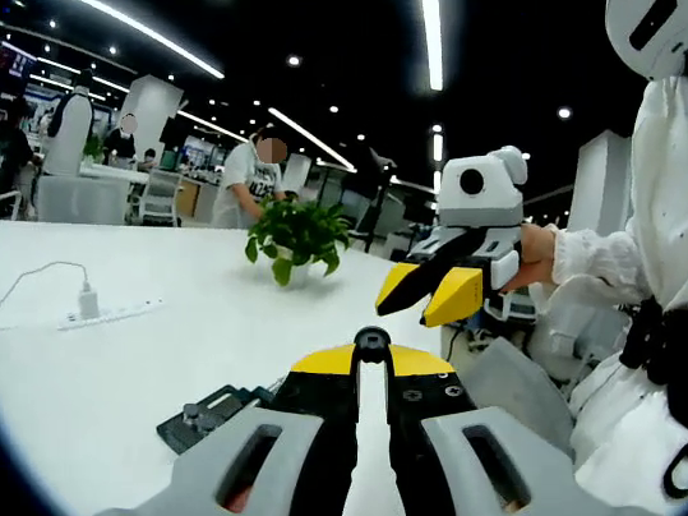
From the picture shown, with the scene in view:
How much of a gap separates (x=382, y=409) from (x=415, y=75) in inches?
137.48

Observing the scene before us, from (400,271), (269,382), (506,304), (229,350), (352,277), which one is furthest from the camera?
(506,304)

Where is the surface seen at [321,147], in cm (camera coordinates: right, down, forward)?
(-52.0, -234.5, 541.1)

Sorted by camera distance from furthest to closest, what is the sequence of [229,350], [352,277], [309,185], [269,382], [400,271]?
[309,185], [352,277], [229,350], [269,382], [400,271]

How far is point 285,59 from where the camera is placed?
301.7cm

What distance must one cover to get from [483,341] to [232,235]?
94.63 inches

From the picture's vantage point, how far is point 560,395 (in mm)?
233

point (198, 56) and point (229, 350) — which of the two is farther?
point (198, 56)

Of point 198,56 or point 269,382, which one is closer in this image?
point 269,382

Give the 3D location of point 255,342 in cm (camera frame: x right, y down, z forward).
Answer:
(-17.9, 17.3, 50.6)

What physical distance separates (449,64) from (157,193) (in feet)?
11.78

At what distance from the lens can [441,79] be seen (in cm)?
210.2

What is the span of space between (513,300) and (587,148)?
2016mm

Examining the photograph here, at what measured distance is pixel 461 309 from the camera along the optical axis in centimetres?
15.3

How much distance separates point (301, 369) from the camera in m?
0.09

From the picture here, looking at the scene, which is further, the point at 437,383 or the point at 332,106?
the point at 332,106

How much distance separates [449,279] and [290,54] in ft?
12.95

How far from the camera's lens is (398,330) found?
30.24 inches

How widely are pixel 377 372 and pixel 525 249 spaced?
0.41 metres

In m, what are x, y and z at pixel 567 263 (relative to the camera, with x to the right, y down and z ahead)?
(0.258, 0.014, 0.235)

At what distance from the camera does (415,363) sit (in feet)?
0.32

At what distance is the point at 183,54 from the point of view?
8.310ft

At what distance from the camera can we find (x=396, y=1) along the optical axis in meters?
1.55
